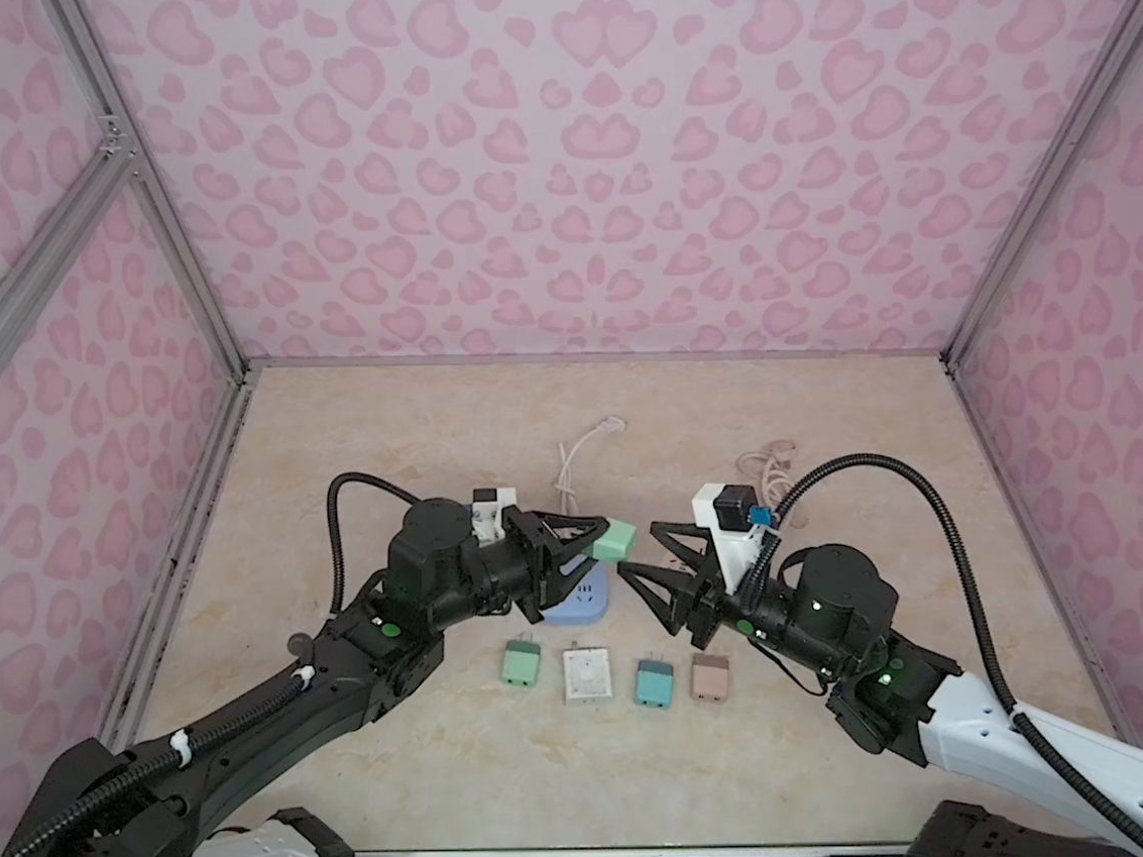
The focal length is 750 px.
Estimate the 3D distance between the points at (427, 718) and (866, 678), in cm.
49.8
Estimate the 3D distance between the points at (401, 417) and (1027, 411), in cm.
92.9
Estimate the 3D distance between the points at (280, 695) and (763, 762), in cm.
56.4
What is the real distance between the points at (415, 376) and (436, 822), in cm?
66.2
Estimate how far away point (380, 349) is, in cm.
125.3
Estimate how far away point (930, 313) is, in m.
1.212
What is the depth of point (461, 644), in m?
0.925
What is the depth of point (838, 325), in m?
1.225
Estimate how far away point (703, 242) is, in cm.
110.8
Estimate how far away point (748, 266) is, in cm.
113.7
